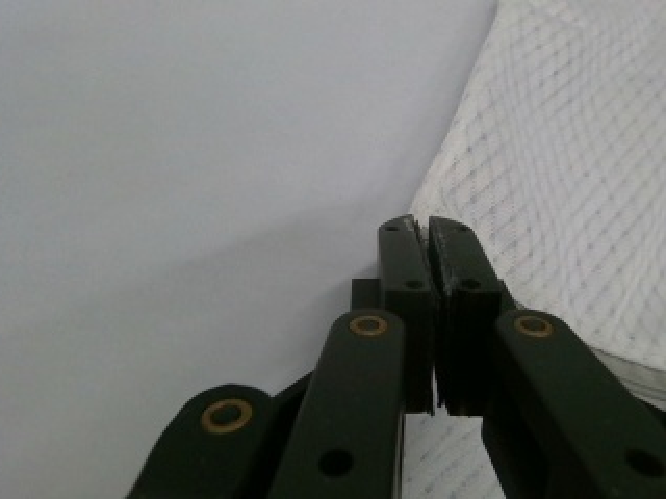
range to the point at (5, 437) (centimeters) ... 9
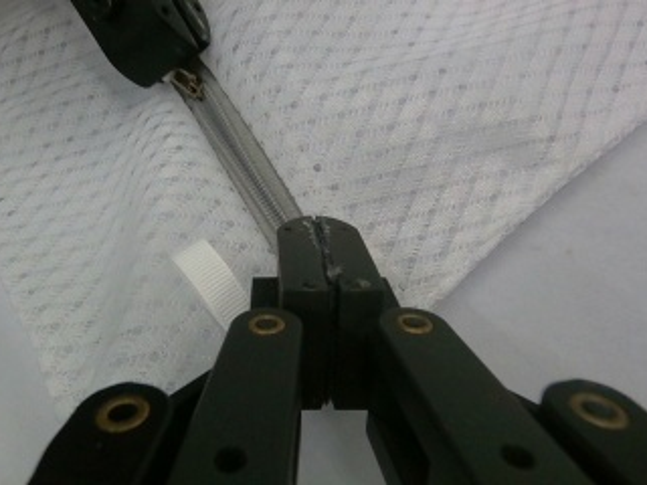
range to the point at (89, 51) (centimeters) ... 15
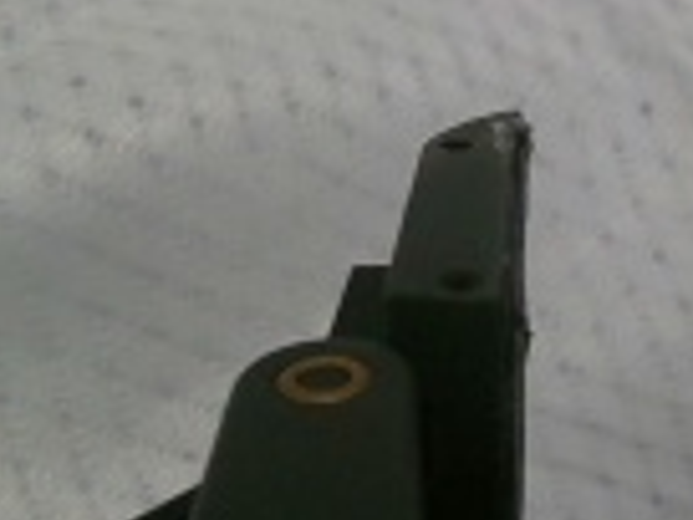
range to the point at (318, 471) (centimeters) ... 6
